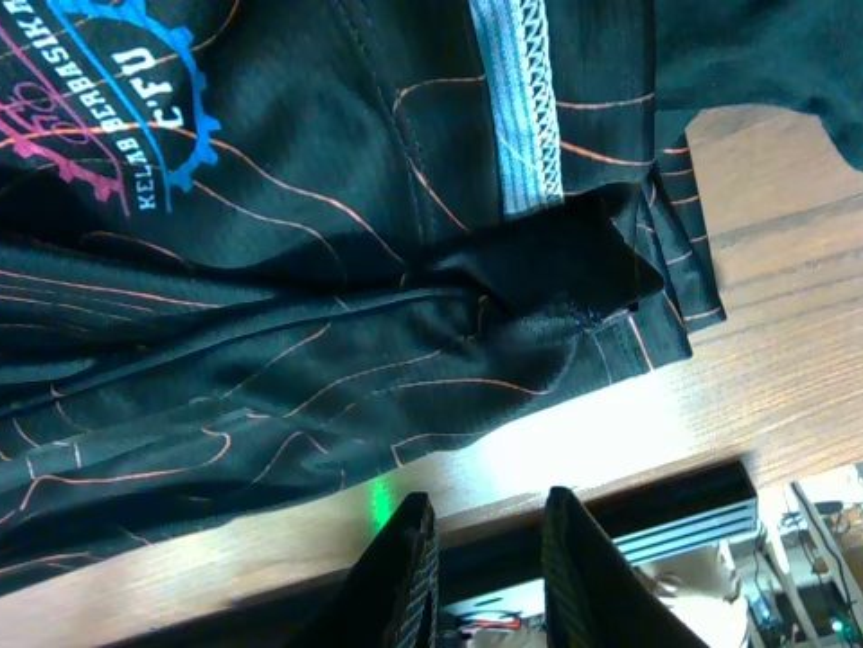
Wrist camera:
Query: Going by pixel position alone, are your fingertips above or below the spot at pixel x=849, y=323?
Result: The fingertips appear below the spot at pixel x=849, y=323 in the photo.
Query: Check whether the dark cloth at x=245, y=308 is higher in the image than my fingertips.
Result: Yes.
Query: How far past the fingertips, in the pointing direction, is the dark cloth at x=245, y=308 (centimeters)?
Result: Depth-wise, along the approach, the dark cloth at x=245, y=308 lies in front of the fingers by 5.2 centimeters.
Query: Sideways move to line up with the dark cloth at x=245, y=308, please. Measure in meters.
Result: To be in line with the dark cloth at x=245, y=308, the fingertips should slide 0.056 meters left.
